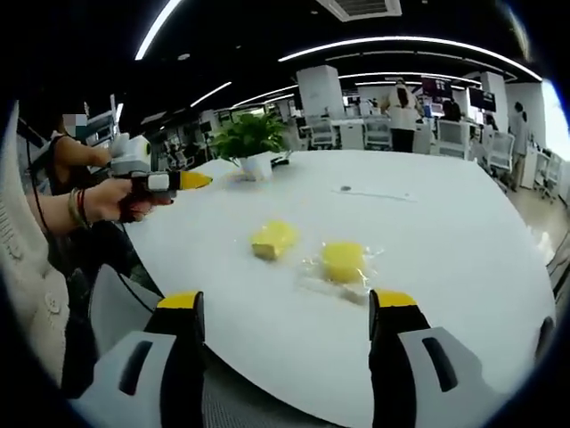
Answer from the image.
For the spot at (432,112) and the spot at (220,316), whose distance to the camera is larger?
spot at (432,112)
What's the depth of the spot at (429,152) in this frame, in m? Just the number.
2.277
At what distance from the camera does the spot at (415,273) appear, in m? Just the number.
0.270
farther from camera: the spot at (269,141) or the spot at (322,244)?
spot at (269,141)
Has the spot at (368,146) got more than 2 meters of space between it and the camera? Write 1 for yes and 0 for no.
1
